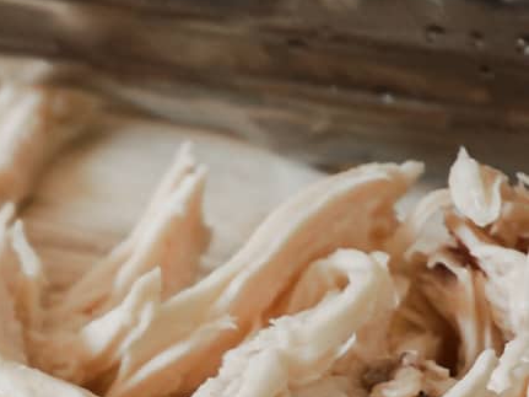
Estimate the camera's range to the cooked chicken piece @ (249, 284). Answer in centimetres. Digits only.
29

